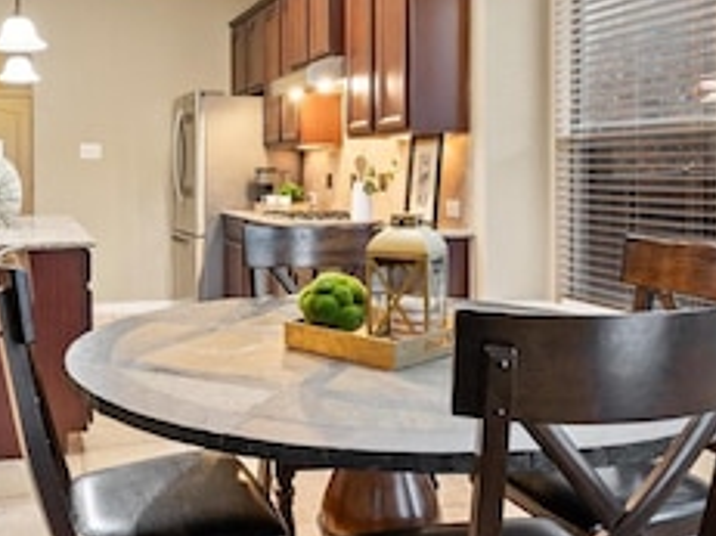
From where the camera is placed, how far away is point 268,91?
6313 mm

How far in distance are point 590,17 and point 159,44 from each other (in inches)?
162

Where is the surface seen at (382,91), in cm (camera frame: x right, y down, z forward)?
(9, -86, 414)

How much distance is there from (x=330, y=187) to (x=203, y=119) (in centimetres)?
114

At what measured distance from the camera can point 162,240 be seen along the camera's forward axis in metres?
7.04

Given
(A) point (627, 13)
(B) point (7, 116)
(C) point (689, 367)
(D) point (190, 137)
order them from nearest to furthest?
(C) point (689, 367) → (A) point (627, 13) → (D) point (190, 137) → (B) point (7, 116)

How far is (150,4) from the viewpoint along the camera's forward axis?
22.1 ft

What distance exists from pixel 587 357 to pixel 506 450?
0.16 m

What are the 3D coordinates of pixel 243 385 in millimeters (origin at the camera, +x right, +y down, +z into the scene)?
(-220, 210, 1582)

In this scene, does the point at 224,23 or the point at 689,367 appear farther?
the point at 224,23

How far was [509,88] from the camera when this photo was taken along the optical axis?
3.91 m

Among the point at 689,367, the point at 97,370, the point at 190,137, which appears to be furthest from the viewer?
the point at 190,137

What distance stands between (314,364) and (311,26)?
11.2 feet

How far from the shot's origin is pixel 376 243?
183cm

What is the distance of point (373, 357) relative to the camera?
176cm

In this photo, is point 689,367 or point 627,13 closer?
point 689,367

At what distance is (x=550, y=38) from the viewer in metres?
3.93

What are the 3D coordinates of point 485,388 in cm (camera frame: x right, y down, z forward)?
(14, 14, 112)

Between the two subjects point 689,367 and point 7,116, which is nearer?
point 689,367

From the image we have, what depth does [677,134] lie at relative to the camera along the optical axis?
3.35 m

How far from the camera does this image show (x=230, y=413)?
1.41m

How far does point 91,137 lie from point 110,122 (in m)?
0.20

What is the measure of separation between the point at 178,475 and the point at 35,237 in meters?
1.94
